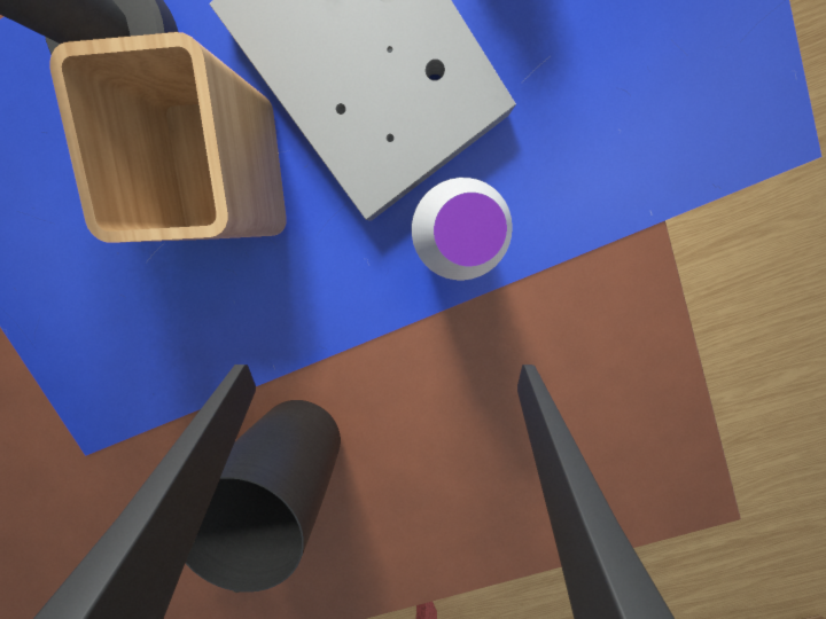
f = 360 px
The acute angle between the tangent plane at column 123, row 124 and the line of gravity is 0 deg.
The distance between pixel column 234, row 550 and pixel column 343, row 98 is 33.2 cm.
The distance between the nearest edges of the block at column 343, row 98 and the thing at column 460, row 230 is 1.8 cm.
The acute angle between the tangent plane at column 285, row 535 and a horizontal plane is 88 deg.
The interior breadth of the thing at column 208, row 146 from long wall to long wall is 7.5 cm.
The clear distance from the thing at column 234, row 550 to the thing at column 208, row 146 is 14.3 cm.
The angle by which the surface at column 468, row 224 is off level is 0 deg.
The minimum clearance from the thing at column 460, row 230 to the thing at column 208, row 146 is 10.9 cm.
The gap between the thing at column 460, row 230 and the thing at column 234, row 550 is 16.4 cm.
